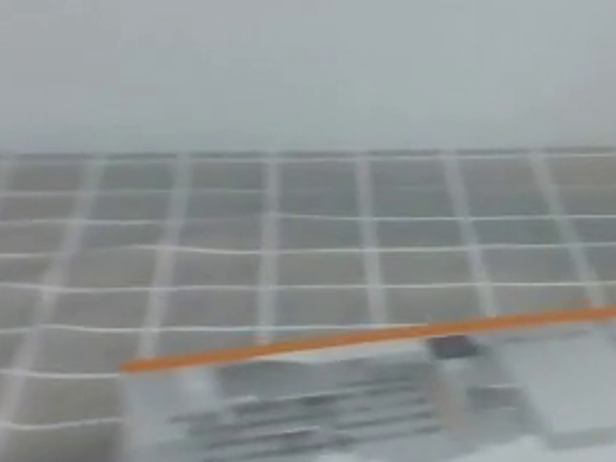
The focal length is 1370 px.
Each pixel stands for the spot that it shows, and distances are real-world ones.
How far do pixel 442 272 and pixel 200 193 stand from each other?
0.15 metres

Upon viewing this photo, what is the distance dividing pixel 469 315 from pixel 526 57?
0.23 meters

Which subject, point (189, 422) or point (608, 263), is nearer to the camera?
point (189, 422)

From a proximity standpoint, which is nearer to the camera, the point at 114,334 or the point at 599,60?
the point at 114,334

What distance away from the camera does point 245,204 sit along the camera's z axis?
67.8 cm

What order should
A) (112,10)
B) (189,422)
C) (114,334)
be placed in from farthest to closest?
1. (112,10)
2. (114,334)
3. (189,422)

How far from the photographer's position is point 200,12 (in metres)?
0.73

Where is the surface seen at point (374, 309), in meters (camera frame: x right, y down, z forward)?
(0.028, 0.033, 0.569)

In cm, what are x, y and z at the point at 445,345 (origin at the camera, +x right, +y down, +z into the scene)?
(4.3, 3.6, 43.0)

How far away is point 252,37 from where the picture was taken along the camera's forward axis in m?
0.74

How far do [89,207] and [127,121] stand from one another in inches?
3.51

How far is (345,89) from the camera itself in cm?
75.0

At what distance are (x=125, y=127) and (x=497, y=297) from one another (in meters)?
0.27

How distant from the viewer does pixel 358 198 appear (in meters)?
0.68

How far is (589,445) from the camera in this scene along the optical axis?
0.37 m

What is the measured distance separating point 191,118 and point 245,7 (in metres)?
0.07

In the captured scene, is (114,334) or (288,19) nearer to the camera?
(114,334)

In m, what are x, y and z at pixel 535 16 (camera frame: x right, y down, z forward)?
(0.121, -0.113, 0.736)

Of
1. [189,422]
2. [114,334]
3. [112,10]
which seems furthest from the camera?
[112,10]

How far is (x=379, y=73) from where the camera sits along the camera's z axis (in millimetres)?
746

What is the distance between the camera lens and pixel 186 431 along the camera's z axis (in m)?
0.39

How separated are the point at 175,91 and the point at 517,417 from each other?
1.327 feet

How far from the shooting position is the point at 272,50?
2.430 feet
